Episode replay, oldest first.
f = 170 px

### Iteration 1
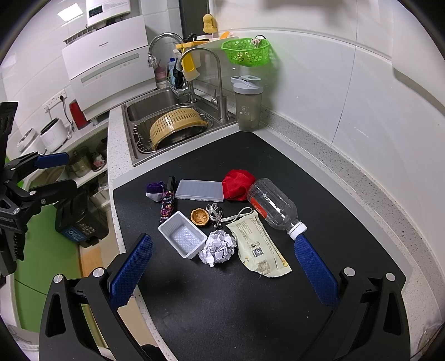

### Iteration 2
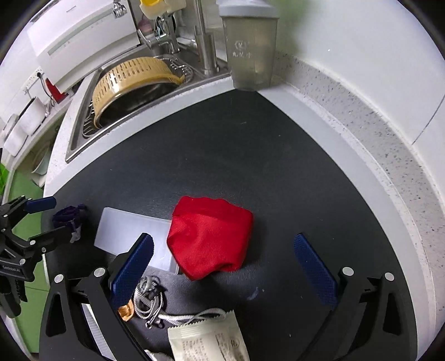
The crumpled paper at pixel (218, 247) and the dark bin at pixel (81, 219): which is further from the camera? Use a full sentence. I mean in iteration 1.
As for the crumpled paper at pixel (218, 247) and the dark bin at pixel (81, 219), the farther away is the dark bin.
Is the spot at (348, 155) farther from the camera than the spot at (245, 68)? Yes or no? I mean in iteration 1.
No
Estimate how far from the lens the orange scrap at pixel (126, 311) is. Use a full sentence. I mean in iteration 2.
Seen from the camera, the orange scrap at pixel (126, 311) lies at a depth of 109 millimeters.
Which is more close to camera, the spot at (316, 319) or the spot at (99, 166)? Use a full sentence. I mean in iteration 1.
Looking at the spot at (316, 319) and the spot at (99, 166), what sits nearer the lens is the spot at (316, 319).
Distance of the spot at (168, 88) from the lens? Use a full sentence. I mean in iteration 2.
The camera sees the spot at (168, 88) at a depth of 269 millimeters.
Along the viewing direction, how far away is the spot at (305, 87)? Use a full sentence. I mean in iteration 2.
Looking through the camera, the spot at (305, 87) is about 225 millimeters away.
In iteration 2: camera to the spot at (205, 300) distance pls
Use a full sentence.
The picture puts the spot at (205, 300) at a depth of 125 millimeters.
